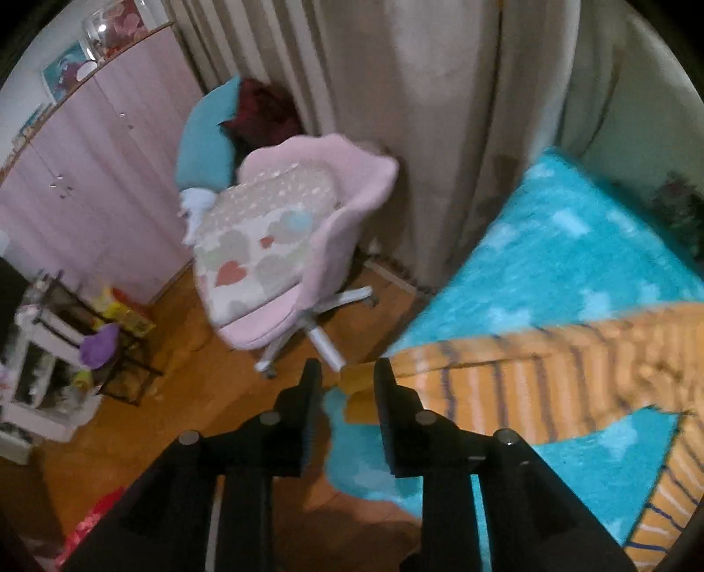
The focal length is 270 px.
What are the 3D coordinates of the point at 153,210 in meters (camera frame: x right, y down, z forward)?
(-0.991, -0.429, 1.068)

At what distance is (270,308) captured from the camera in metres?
0.612

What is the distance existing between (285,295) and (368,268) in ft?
2.048

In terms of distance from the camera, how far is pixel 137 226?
3.405 feet

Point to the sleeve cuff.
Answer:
(357,387)

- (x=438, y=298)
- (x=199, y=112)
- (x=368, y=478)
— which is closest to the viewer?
(x=368, y=478)

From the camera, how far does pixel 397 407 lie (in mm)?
84

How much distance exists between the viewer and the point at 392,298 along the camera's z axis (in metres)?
1.086

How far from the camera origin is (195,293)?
128.3 cm

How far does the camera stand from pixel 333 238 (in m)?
0.507

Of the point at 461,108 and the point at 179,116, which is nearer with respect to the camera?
the point at 461,108

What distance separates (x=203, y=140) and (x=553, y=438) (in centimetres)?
112.1

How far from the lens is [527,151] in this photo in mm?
287

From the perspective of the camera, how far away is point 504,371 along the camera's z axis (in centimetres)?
17.2

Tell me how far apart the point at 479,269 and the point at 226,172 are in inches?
34.55

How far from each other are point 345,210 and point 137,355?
1421mm

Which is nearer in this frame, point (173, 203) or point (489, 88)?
point (489, 88)

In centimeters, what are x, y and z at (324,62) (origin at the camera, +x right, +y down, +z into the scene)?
(-6.1, -60.1, 50.9)
